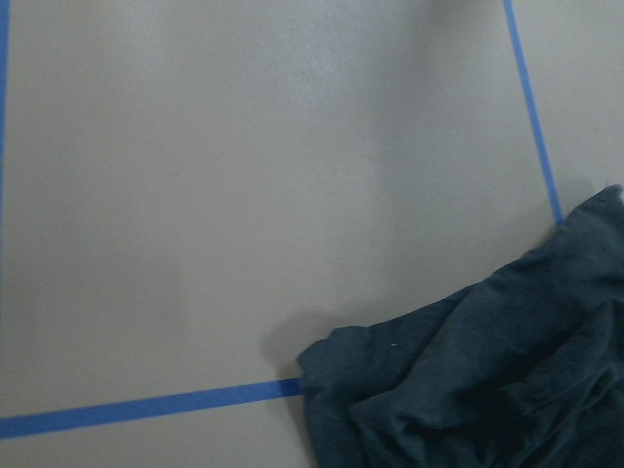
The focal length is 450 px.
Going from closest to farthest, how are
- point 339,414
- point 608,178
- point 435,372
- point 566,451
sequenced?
point 339,414, point 435,372, point 566,451, point 608,178

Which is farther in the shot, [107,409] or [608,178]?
[608,178]

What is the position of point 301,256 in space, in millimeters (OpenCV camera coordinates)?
(-7, 13, 294)

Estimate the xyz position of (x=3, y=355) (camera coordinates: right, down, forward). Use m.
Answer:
(-0.158, 0.061, 0.230)

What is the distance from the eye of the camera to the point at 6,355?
231mm

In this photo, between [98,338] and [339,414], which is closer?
[98,338]

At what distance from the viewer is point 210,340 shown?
264 mm

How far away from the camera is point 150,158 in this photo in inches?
10.94

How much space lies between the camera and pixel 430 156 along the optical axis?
34.7cm

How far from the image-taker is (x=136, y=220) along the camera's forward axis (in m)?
0.267

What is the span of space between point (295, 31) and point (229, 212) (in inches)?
5.89

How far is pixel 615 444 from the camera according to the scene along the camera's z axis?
0.333 meters

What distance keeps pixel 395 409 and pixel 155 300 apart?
158mm

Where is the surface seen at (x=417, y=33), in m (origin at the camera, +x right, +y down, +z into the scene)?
(0.087, -0.167, 0.373)

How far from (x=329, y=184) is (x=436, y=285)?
0.340ft

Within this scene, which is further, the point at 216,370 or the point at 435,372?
the point at 435,372

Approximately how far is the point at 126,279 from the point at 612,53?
49.7 cm

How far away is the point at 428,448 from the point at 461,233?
15.0 centimetres

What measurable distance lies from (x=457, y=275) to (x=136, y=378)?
222 millimetres

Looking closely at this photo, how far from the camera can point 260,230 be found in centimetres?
28.9

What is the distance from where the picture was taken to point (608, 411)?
339 mm

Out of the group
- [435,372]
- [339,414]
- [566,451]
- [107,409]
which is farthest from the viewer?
[566,451]

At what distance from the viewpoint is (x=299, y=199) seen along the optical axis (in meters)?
0.303
